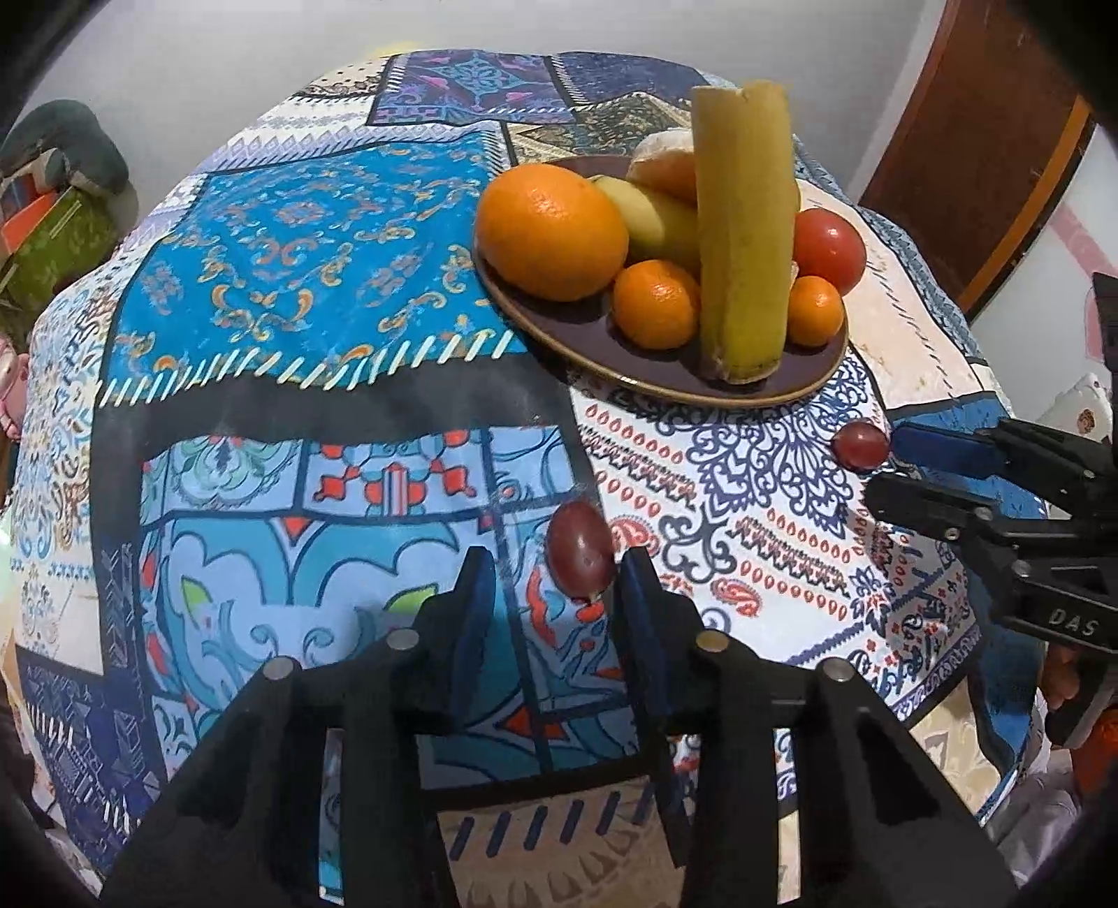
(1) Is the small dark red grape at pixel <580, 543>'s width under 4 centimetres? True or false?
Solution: True
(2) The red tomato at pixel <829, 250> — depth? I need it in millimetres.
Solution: It's about 160 millimetres away.
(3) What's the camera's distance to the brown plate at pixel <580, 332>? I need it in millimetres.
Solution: It's about 162 millimetres away.
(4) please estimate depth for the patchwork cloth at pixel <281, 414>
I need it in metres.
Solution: Approximately 0.135 metres.
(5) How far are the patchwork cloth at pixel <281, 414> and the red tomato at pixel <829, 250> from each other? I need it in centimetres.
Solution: Best guess: 24.8 centimetres.
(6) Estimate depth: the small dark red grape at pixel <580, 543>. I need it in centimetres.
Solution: 11.7 centimetres from the camera.
